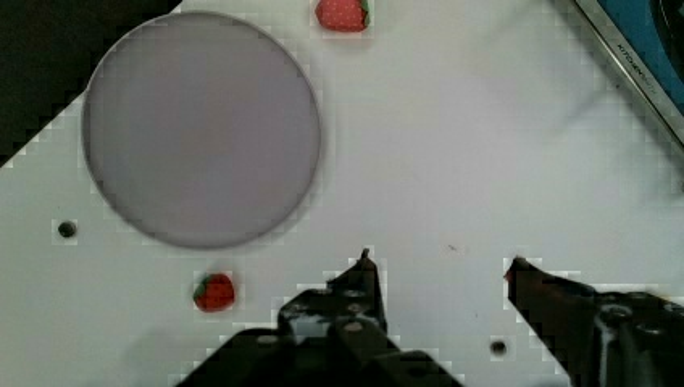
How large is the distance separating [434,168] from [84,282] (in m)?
0.404

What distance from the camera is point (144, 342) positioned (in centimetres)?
54.6

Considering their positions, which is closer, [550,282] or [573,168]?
[550,282]

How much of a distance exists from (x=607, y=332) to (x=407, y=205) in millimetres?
424

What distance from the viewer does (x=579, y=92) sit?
1.783ft

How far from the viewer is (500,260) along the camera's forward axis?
1.768 feet

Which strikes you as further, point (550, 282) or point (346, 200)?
point (346, 200)

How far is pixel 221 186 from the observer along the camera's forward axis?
0.538 metres

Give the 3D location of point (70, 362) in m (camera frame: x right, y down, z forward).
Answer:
(-0.307, 0.193, 0.547)

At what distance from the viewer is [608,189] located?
0.539 m

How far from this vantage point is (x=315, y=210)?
0.546 metres

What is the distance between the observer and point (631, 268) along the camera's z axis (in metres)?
0.536

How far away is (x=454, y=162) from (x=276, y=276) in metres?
0.231

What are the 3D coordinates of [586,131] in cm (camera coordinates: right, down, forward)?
(25.7, -6.0, 54.2)

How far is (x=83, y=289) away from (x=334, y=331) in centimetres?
53.3

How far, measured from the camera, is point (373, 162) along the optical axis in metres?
0.545
